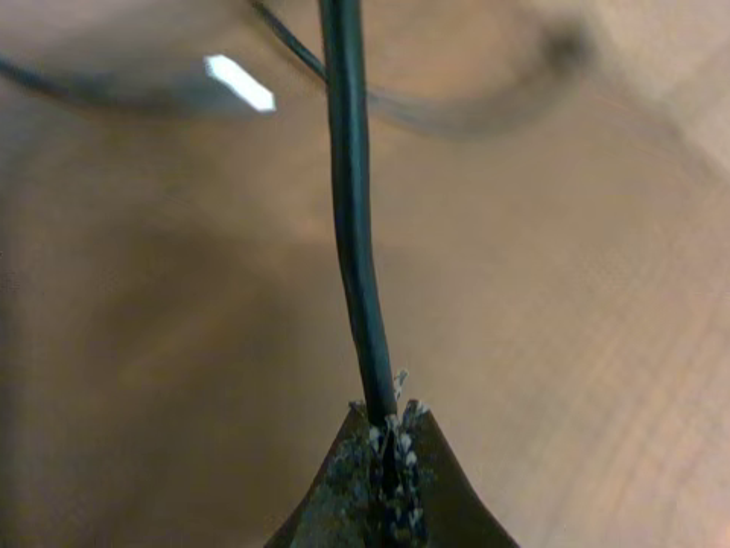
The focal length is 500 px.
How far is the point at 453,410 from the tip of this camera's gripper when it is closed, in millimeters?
67

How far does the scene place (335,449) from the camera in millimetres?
81

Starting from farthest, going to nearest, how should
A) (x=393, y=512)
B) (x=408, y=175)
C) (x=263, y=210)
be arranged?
(x=408, y=175)
(x=263, y=210)
(x=393, y=512)

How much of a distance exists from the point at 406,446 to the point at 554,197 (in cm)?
15.6

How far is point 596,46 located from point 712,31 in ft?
0.177

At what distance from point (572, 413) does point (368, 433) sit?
10.7 centimetres

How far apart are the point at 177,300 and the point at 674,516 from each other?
0.175 meters

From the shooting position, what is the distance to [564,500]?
0.153m

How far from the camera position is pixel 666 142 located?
0.770 ft

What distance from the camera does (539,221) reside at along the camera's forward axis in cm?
19.6

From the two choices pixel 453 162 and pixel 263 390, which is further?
pixel 453 162

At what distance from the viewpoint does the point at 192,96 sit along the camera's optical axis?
18.0cm

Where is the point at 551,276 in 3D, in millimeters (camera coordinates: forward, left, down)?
(186, -71, 1)

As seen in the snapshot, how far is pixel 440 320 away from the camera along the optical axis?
16.8 centimetres

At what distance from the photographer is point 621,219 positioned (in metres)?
0.207

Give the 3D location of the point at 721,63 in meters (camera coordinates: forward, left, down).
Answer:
(0.236, -0.177, -0.104)

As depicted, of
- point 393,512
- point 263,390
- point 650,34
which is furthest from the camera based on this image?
point 650,34

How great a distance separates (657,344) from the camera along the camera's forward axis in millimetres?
186

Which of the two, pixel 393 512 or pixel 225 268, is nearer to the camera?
pixel 393 512

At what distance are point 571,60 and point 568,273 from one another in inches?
4.77

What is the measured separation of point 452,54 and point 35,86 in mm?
164

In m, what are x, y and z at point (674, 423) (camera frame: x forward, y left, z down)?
(0.174, -0.112, 0.054)

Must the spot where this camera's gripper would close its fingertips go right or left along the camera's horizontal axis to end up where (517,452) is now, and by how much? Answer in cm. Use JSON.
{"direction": "right", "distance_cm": 4.6}

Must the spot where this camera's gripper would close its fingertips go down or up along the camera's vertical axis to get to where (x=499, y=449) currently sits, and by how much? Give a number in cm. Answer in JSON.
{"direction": "down", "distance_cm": 2.1}

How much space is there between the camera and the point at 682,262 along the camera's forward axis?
206 mm

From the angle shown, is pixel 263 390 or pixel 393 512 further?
pixel 263 390

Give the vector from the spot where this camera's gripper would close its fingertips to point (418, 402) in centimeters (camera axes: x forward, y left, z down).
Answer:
(5.8, -1.4, 0.6)
